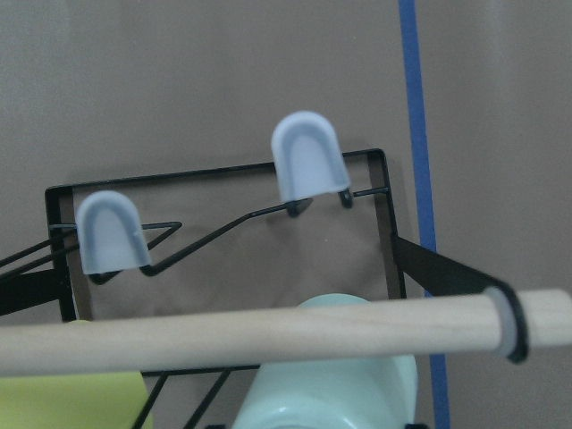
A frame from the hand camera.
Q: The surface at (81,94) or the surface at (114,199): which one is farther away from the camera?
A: surface at (81,94)
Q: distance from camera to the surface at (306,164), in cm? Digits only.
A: 12.2
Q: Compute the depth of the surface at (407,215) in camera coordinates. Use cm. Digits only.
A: 27.4
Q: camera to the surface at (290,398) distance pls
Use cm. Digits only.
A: 13.3
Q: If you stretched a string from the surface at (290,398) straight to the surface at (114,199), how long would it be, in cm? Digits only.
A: 8.4
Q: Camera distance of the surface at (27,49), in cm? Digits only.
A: 29.3
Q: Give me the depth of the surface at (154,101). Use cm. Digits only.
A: 28.6
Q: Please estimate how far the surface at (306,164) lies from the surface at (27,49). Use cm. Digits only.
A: 27.6
